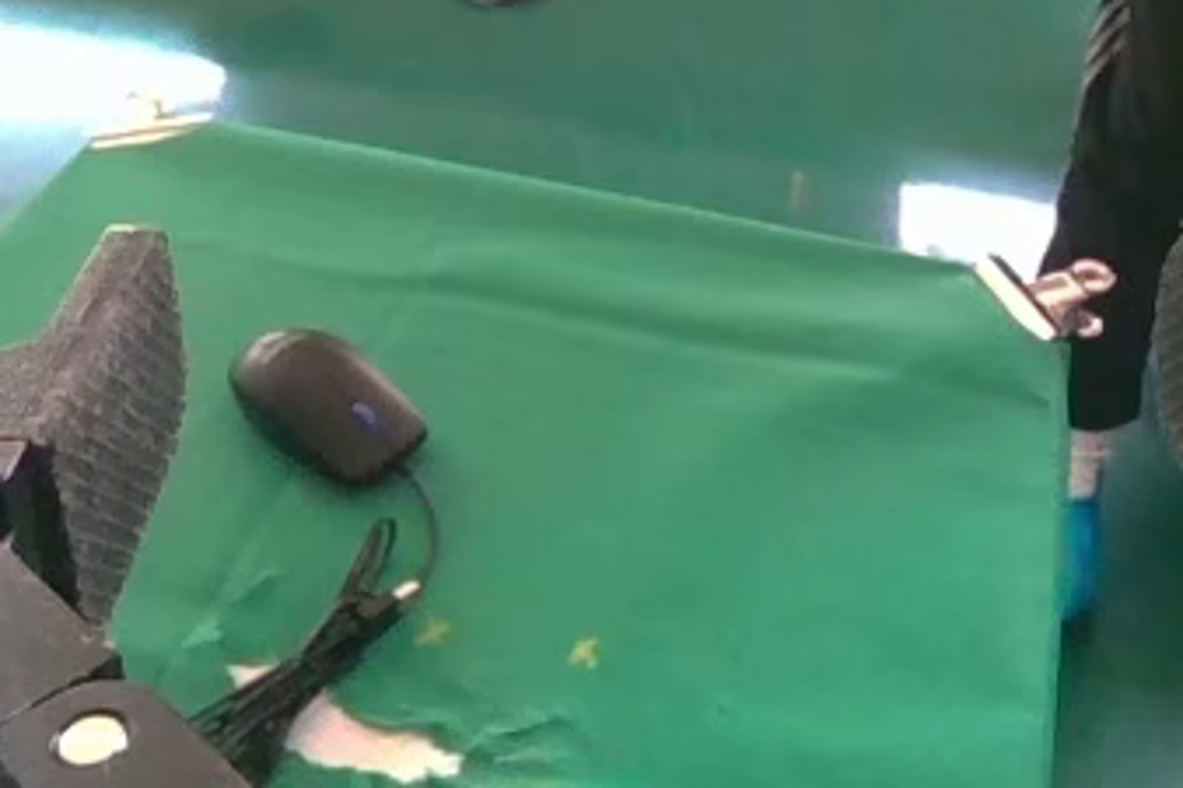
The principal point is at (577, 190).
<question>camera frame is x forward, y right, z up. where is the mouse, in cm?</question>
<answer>(72.3, -11.7, -10.3)</answer>
